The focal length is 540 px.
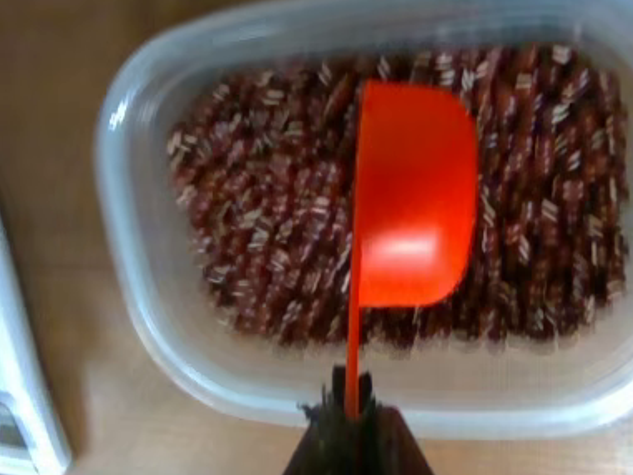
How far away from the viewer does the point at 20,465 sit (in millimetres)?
320

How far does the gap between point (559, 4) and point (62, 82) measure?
0.221 metres

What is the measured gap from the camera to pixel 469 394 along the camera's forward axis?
150 mm

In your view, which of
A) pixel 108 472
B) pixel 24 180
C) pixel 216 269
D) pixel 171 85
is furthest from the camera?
pixel 108 472

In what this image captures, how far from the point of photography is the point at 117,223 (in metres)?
0.169

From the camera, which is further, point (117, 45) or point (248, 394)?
point (117, 45)

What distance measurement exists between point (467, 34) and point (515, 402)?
0.100 metres

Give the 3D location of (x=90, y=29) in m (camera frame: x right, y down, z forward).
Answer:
(-0.097, -0.091, 0.242)

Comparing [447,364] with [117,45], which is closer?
[447,364]

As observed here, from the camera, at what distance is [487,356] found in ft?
0.528

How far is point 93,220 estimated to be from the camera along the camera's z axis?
27.1 cm

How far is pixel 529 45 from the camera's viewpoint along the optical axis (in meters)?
0.141

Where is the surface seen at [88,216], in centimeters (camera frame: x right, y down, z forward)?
(-10.9, -1.0, 27.2)

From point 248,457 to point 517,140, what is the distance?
0.212 meters

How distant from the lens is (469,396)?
150 millimetres

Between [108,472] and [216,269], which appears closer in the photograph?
[216,269]

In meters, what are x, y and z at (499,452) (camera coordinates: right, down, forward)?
(0.080, 0.094, 0.229)

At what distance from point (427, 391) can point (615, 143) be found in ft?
0.285

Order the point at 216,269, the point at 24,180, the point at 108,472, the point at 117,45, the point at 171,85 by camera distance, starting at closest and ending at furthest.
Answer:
the point at 171,85 → the point at 216,269 → the point at 117,45 → the point at 24,180 → the point at 108,472

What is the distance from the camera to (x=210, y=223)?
18.1cm

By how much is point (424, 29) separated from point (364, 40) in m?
0.018

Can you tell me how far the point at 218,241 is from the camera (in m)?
0.182

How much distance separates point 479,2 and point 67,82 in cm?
20.2
